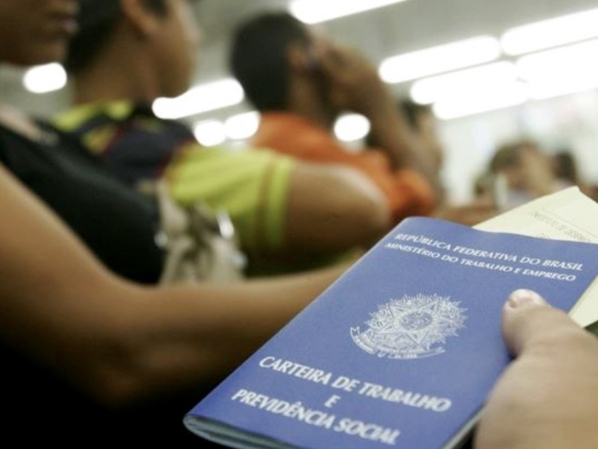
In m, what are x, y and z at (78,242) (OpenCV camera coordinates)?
(-0.22, 0.02, 0.95)

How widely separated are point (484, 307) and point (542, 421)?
0.34 ft

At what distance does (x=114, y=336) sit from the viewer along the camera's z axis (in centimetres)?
90

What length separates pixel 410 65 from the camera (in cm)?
908

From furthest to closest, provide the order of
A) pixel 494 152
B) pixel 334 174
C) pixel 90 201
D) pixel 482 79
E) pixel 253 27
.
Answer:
pixel 482 79 → pixel 494 152 → pixel 253 27 → pixel 334 174 → pixel 90 201

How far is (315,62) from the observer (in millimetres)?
2128

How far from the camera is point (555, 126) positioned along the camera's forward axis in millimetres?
9374

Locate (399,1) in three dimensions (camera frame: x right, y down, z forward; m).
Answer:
(0.80, -1.76, 7.58)

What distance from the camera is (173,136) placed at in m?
1.48

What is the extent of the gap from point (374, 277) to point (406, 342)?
0.21 ft

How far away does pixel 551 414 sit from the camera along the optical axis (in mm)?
407

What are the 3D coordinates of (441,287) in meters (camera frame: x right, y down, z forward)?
(0.08, 0.03, 0.52)

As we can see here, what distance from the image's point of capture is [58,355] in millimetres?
905

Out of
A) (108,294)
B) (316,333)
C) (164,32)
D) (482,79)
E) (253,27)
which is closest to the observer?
(316,333)

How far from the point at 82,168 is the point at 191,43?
777 mm

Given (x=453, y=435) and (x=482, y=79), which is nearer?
(x=453, y=435)

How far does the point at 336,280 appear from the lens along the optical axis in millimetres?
566

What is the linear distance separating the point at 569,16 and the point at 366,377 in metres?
8.07

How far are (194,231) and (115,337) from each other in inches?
11.9

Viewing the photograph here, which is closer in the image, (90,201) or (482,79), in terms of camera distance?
(90,201)

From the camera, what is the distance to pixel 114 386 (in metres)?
0.92

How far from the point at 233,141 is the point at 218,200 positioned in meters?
9.58

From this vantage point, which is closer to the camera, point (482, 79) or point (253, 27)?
point (253, 27)
